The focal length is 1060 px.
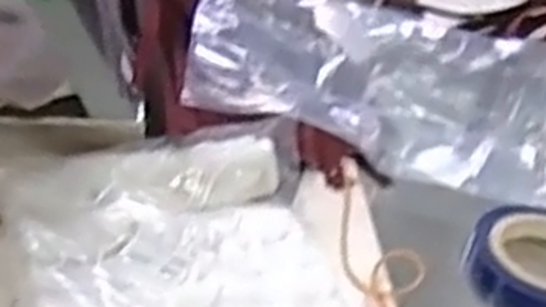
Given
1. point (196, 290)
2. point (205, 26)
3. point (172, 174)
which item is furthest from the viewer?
point (205, 26)

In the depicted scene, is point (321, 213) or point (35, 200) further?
point (321, 213)

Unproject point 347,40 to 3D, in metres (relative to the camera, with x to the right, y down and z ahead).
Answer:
(0.076, -0.115, 1.090)

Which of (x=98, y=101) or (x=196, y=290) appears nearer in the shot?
(x=196, y=290)

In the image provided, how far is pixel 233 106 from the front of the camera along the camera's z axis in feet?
2.96

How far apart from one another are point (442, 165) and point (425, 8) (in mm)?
325

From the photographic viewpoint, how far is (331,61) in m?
1.06

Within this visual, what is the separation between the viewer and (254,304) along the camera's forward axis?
0.76m

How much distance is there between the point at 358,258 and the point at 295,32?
30.2 centimetres

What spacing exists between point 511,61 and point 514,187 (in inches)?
7.61

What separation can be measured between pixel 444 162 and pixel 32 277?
40.6 cm

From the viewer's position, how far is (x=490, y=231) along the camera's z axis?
2.912ft

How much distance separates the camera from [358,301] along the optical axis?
2.638ft

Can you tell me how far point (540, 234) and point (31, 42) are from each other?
50.9 cm

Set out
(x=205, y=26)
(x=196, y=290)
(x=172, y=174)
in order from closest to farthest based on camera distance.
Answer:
(x=196, y=290), (x=172, y=174), (x=205, y=26)

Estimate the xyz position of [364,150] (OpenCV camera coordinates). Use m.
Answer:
(0.081, -0.003, 0.947)

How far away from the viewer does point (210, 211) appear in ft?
2.84

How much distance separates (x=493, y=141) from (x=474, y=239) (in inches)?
6.39

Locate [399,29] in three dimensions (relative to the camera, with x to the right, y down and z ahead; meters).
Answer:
(0.130, -0.127, 1.102)

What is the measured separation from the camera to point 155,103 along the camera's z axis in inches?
36.13

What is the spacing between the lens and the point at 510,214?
0.90 meters

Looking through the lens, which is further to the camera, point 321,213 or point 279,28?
point 279,28

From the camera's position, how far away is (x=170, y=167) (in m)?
0.88
